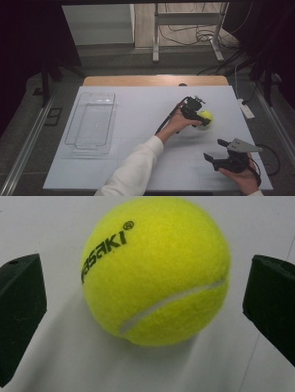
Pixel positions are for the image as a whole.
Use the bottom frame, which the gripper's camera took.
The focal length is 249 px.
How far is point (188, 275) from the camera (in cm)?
8.5
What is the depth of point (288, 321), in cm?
7.7
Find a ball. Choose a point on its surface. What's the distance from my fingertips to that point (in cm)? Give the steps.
Where the fingertips would meet: pixel (140, 278), depth ~ 10.8 cm
Ball: pixel (156, 269), depth ~ 8.3 cm
Forward = object depth - fingertip depth = 8.3 - 10.8 = -2.5 cm
Right of the fingertips ~ 0.4 cm
Down from the fingertips ~ -0.2 cm
Total distance = sqrt(forward**2 + right**2 + down**2) = sqrt((-2.5)**2 + 0.4**2 + (-0.2)**2) = 2.5 cm
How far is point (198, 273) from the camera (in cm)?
8.6
